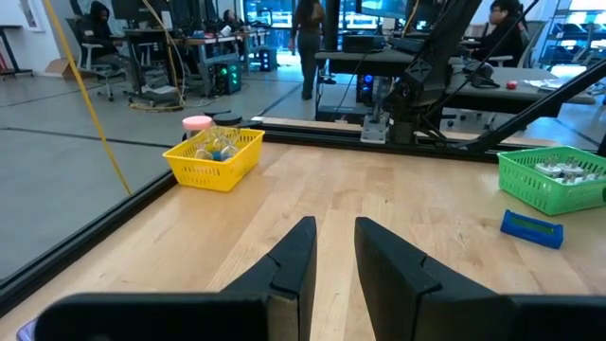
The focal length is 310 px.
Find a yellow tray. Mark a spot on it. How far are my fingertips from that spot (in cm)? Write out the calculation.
Where the fingertips would meet: at (333, 227), depth ≈ 11.0 cm
Yellow tray: at (204, 174), depth ≈ 46.6 cm
Ahead = object depth - fingertip depth = 46.6 - 11.0 = 35.6 cm
Right of the fingertips ≈ -16.3 cm
Down from the fingertips ≈ -1.8 cm
Total distance = √(ahead² + right² + down²) = √(35.6² + (-16.3)² + (-1.8)²) = 39.2 cm
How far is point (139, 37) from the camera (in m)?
3.669
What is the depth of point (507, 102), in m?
0.829
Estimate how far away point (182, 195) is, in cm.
46.7
